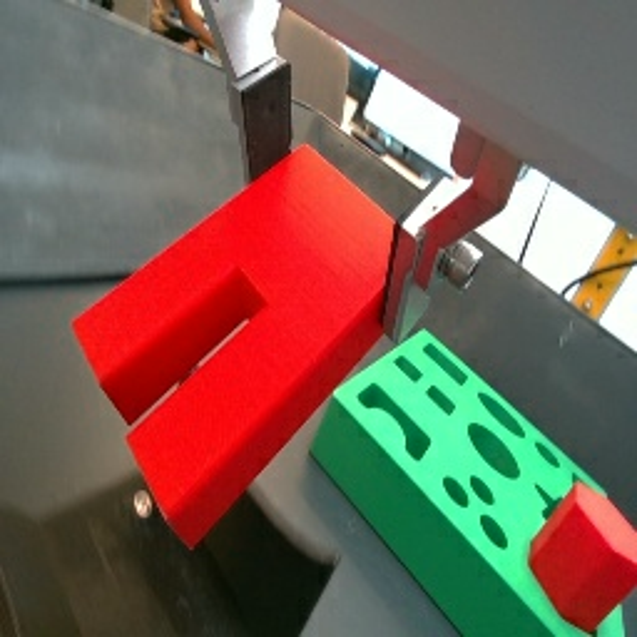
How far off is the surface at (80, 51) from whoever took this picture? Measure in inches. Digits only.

14.6

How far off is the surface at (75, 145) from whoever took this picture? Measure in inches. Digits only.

13.9

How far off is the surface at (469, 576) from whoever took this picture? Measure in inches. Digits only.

10.4

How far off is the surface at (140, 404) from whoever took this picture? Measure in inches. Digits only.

5.1

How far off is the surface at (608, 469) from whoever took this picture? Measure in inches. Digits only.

18.0

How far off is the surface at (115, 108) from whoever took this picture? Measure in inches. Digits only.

15.3

